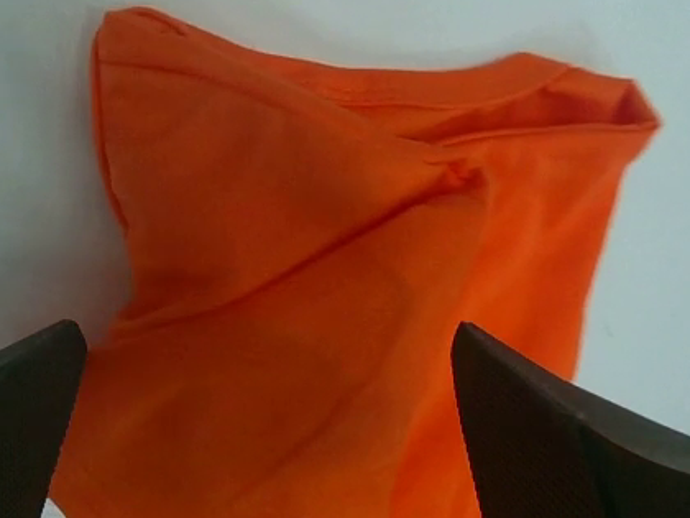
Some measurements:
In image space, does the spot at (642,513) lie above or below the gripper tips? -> below
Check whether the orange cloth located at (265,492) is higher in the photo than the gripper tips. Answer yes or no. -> no
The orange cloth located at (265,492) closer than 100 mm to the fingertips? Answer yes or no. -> yes
